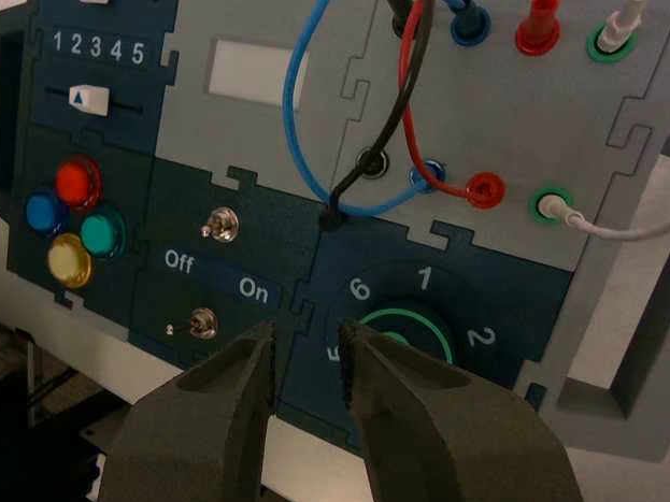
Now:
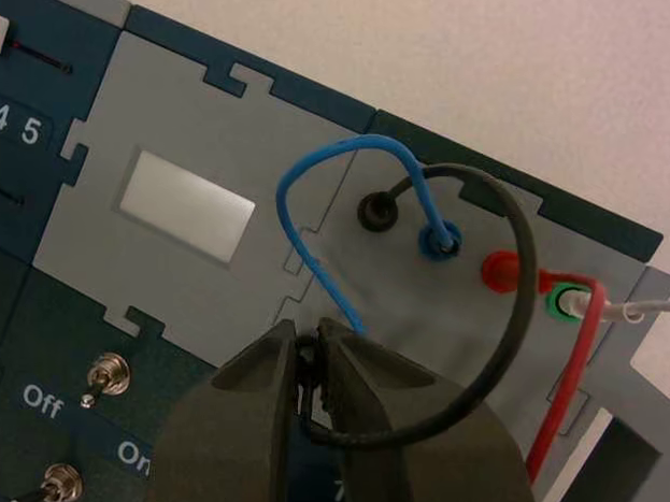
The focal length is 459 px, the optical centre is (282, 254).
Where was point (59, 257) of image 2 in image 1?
[173, 144]
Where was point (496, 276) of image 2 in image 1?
[531, 40]
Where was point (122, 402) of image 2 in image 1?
[236, 246]
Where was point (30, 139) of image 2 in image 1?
[138, 59]
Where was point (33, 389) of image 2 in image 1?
[171, 253]
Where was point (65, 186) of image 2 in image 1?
[167, 87]
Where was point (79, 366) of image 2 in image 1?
[200, 224]
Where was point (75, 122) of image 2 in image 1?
[166, 34]
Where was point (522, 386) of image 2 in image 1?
[577, 138]
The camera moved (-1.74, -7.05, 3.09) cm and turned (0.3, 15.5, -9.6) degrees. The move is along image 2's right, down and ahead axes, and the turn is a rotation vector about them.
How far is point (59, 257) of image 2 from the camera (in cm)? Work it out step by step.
Same point in image 1: (173, 144)
Lens distortion: small
Corrected for the turn = (173, 144) rotated by (-0.3, -15.5, 9.6) degrees = (53, 106)
Disparity in y = 106 - 257 = -151 px
Pixels from centre = 106 - 254 = -148 px
Depth = (focal length * move down - pixels from centre * move ahead) / disparity = (459 * (-7.05) - (-148) * 3.09) / (-151) = (-3235.95 - (-457.32)) / (-151) = -2778.63 / (-151) = 18.4 cm
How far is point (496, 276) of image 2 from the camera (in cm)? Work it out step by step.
Same point in image 1: (531, 40)
Lens distortion: small
Corrected for the turn = (531, 40) rotated by (-0.3, -15.5, 9.6) degrees = (415, 95)
Disparity in y = 95 - 276 = -181 px
Pixels from centre = 95 - 254 = -159 px
Depth = (focal length * move down - pixels from centre * move ahead) / disparity = (459 * (-7.05) - (-159) * 3.09) / (-181) = (-3235.95 - (-491.31)) / (-181) = -2744.64 / (-181) = 15.2 cm
